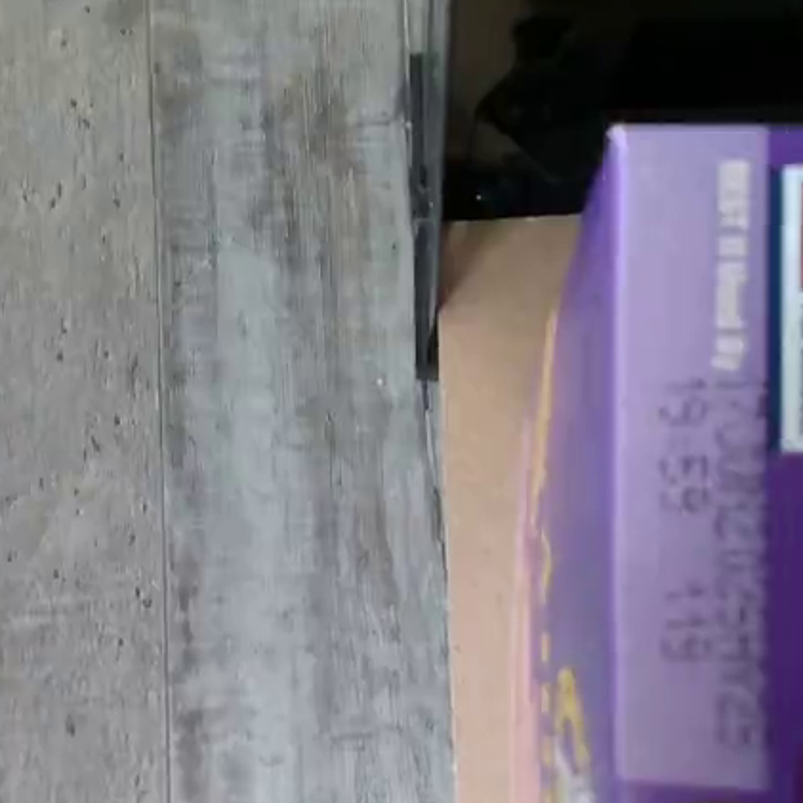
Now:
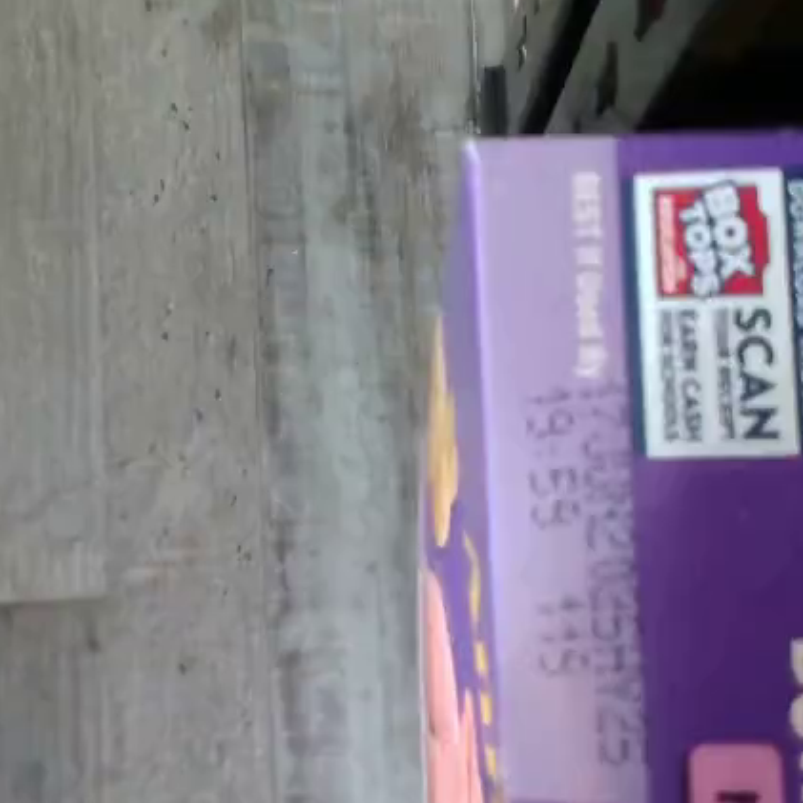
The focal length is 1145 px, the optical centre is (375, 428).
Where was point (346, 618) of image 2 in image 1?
[255, 674]
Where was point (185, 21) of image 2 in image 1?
[88, 9]
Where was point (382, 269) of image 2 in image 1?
[301, 281]
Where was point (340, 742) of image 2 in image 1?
out of view
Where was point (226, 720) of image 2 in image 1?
[118, 787]
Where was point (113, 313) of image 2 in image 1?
[3, 331]
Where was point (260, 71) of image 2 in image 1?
[169, 62]
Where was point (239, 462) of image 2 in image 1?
[138, 497]
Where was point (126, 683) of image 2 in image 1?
[9, 744]
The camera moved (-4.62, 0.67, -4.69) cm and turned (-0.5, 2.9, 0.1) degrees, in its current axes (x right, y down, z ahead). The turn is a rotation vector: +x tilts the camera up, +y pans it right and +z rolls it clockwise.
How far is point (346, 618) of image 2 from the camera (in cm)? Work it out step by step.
Same point in image 1: (255, 674)
Lens distortion: small
With the camera's turn undone = (255, 674) rotated by (0.5, -2.9, -0.1) degrees = (197, 665)
Parallax in x = 197 - 346 = -149 px
Pixels from centre = 197 - 375 = -178 px
Depth = (focal length × move right - pixels from centre × move ahead) / parallax = (1145 × (-4.62) - (-178) × (-4.69)) / (-149) = (-5289.9 - 834.82) / (-149) = -6124.72 / (-149) = 41.1 cm
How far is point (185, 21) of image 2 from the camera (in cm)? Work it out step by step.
Same point in image 1: (88, 9)
Lens distortion: small
With the camera's turn undone = (88, 9) rotated by (0.5, -2.9, -0.1) degrees = (24, -8)
Parallax in x = 24 - 185 = -161 px
Pixels from centre = 24 - 375 = -351 px
Depth = (focal length × move right - pixels from centre × move ahead) / parallax = (1145 × (-4.62) - (-351) × (-4.69)) / (-161) = (-5289.9 - 1646.19) / (-161) = -6936.09 / (-161) = 43.1 cm
